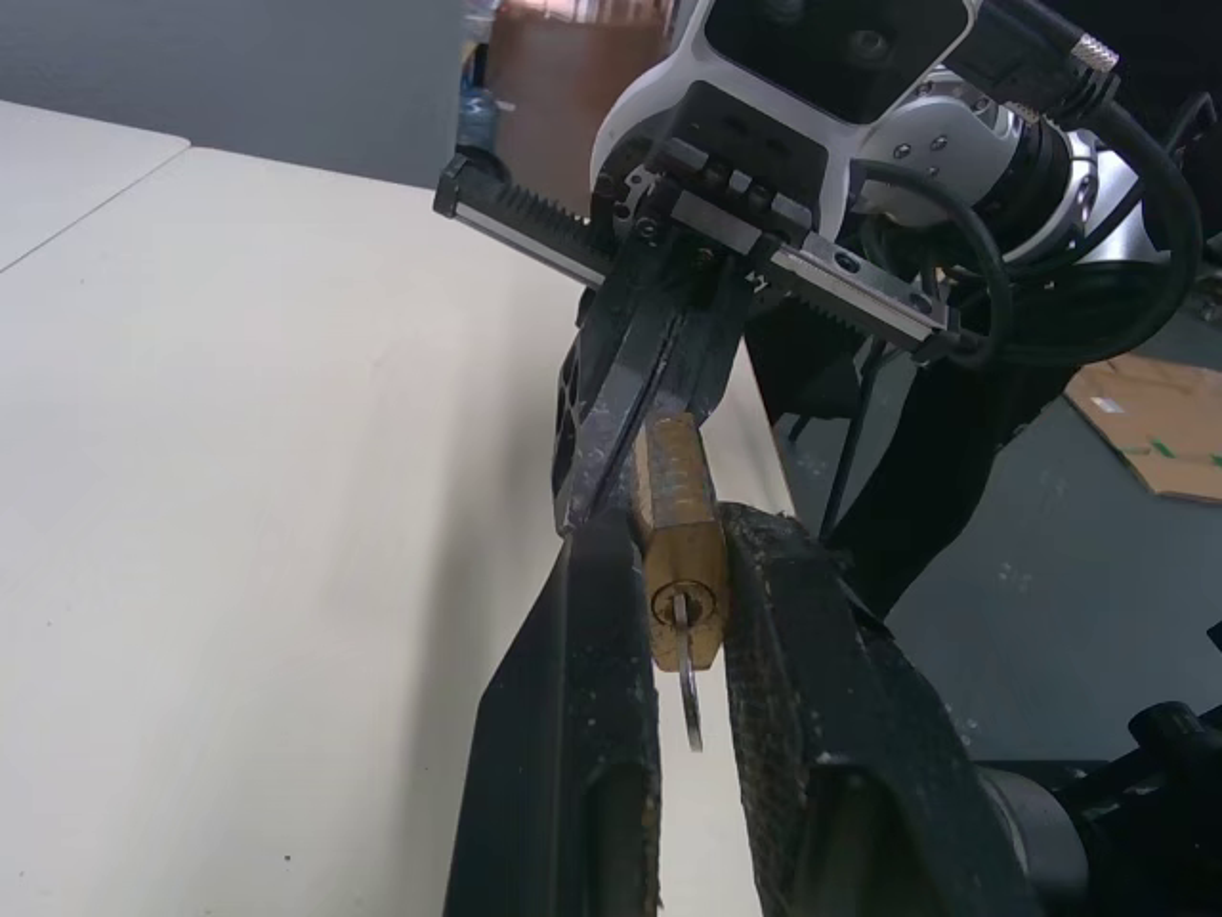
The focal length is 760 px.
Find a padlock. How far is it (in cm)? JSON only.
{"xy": [678, 537], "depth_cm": 8.3}
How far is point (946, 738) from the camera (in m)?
0.061
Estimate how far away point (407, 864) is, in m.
0.191
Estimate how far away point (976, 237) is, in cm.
22.3
